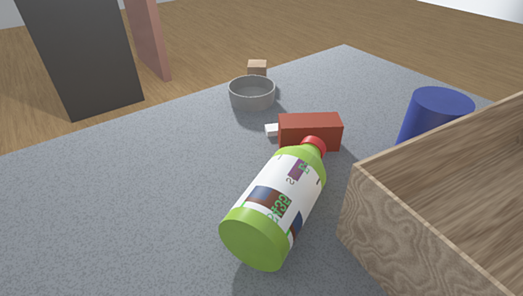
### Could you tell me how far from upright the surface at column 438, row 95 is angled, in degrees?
90 deg

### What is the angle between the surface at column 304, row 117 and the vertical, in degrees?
90 deg

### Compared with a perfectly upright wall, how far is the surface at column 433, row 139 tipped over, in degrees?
0 deg

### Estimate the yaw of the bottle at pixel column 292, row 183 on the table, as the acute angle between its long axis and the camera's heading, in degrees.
29 deg

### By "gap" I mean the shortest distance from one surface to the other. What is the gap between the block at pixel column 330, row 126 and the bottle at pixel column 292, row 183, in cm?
2 cm

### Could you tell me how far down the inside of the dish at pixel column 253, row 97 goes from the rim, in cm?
2 cm

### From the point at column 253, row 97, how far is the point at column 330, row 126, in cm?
14 cm

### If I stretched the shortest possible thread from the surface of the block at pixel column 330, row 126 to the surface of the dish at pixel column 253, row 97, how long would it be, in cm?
7 cm

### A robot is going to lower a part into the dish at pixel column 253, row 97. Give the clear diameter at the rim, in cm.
7 cm

